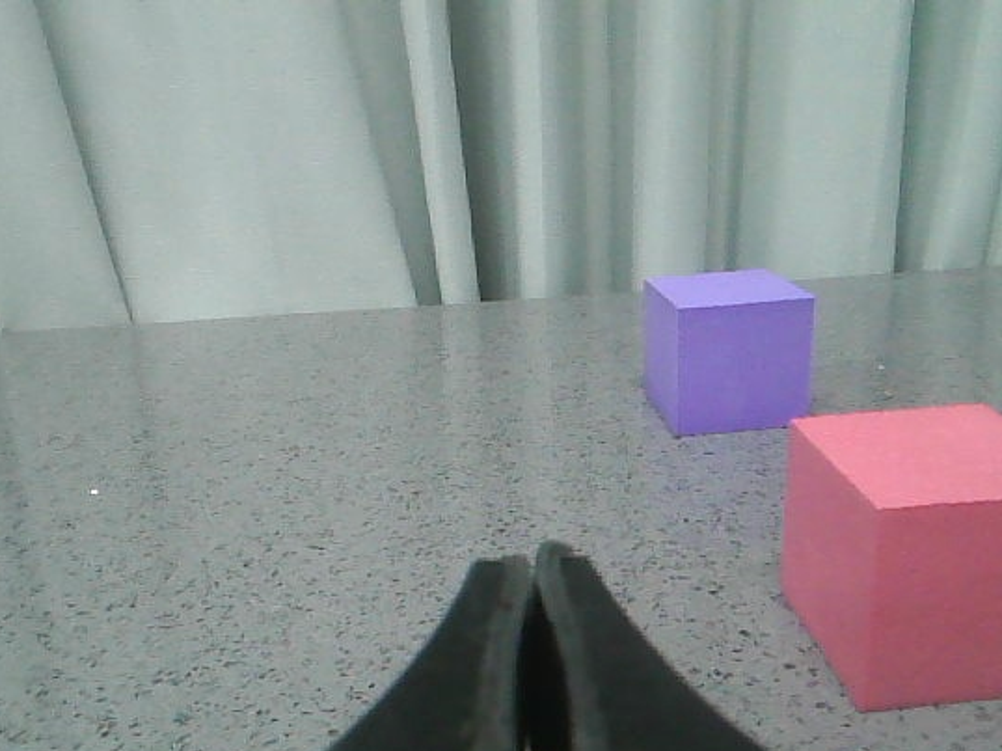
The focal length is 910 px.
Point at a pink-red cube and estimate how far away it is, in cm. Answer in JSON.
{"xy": [947, 539], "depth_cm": 22.1}
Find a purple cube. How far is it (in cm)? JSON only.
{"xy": [727, 353], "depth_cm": 39.8}
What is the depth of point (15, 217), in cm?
60.0
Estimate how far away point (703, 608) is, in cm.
28.4
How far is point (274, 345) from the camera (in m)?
0.575
